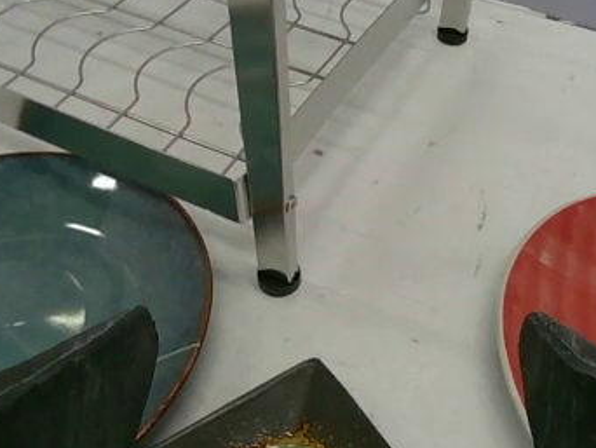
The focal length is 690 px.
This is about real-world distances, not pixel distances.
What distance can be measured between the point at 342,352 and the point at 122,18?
336 millimetres

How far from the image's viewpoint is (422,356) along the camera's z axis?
33.8 cm

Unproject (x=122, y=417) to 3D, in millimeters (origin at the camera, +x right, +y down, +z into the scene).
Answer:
(-33, 37, 132)

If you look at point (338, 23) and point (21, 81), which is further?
point (338, 23)

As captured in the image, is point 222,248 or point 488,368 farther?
point 222,248

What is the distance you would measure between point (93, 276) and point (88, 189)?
54 millimetres

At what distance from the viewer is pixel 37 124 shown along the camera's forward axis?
37.4cm

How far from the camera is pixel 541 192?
0.41 metres

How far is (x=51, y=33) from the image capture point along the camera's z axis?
531mm

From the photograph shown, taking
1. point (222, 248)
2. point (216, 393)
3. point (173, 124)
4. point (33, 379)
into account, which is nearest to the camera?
point (33, 379)

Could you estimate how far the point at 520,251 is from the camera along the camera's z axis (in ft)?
1.13

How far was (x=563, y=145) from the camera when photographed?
0.44 meters

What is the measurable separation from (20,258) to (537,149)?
318mm

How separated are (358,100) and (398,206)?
3.97 inches

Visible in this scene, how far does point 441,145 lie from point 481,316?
134 millimetres

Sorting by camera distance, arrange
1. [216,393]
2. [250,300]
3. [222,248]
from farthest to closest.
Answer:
[222,248] > [250,300] > [216,393]

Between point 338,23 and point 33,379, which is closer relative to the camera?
point 33,379

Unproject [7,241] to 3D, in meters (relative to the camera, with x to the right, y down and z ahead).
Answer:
(-0.155, 0.010, 0.383)

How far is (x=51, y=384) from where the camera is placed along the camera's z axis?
0.10 meters

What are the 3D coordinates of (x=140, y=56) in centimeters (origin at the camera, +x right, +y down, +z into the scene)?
(-11.2, -12.0, 50.8)

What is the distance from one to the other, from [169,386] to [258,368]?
0.161 feet

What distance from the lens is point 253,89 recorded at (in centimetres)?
27.9

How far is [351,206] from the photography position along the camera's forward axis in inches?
16.06
